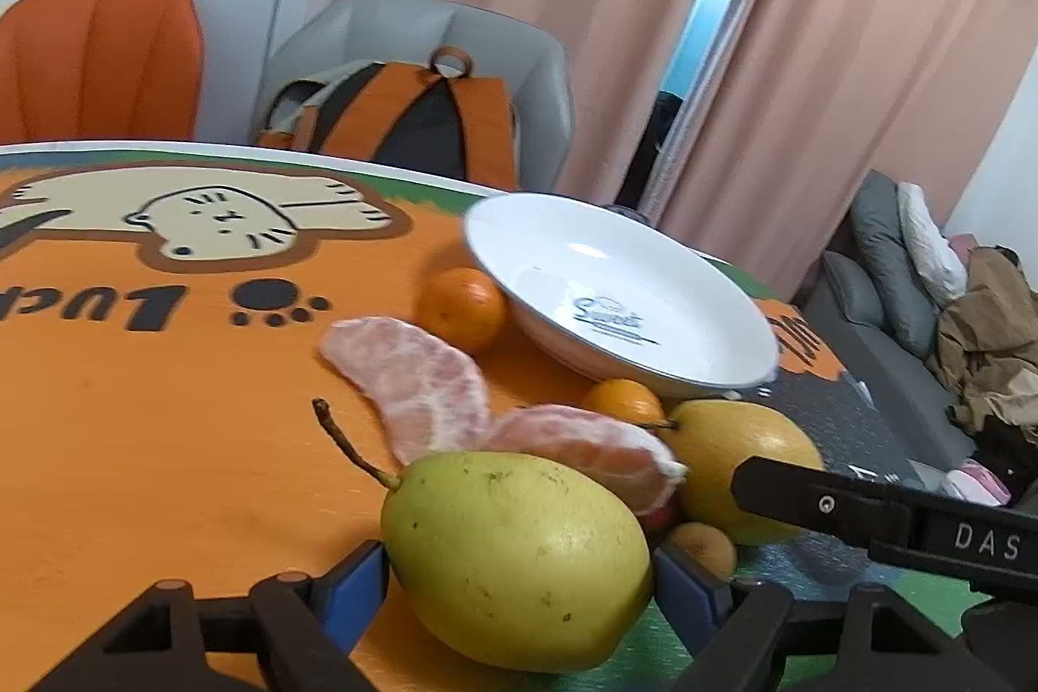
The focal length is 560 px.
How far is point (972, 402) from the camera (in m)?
1.356
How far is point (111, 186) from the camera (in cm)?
29.8
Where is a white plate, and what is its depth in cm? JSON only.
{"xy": [600, 288], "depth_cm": 36.5}
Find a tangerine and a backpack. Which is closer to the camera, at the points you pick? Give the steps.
Tangerine: at (460, 305), depth ≈ 24.7 cm
Backpack: at (389, 114), depth ≈ 62.0 cm
Depths: 24.7 < 62.0
Answer: tangerine
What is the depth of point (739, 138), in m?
1.447
